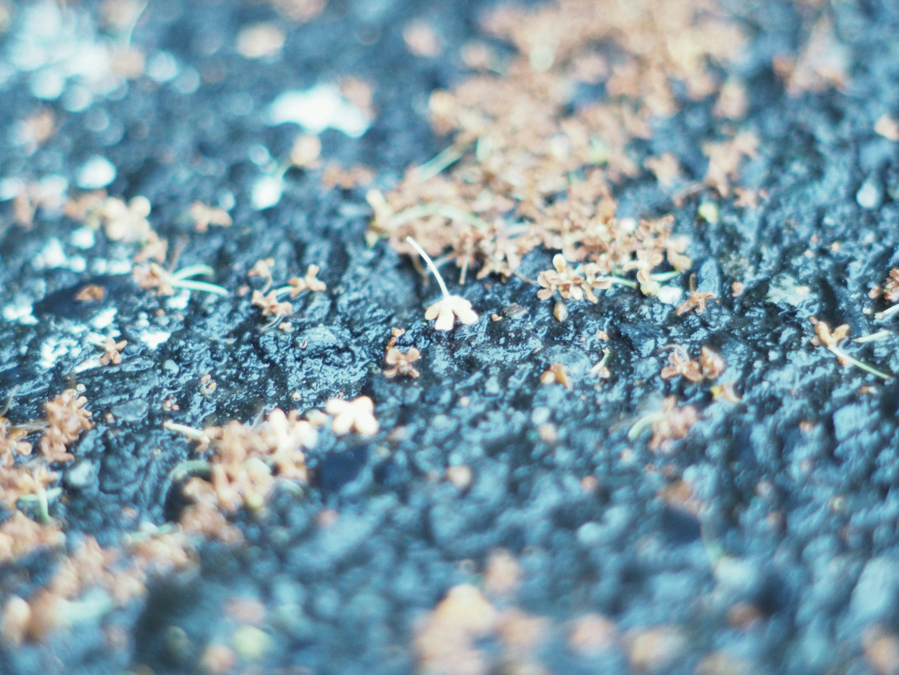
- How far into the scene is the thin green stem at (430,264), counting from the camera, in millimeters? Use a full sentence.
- The thin green stem at (430,264) appears at a camera distance of 115 millimeters.
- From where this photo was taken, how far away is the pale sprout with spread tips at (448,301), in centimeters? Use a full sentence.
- The z-distance from the camera to the pale sprout with spread tips at (448,301) is 11.1 centimeters.
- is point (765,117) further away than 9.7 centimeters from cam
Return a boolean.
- true
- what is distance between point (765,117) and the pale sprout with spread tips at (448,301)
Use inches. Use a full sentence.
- A straight line from point (765,117) to the pale sprout with spread tips at (448,301) would be 2.2 inches long.
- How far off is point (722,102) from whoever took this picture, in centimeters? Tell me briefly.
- Point (722,102) sits 13.6 centimeters from the camera.
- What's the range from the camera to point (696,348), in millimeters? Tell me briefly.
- Point (696,348) is at a depth of 107 millimeters.
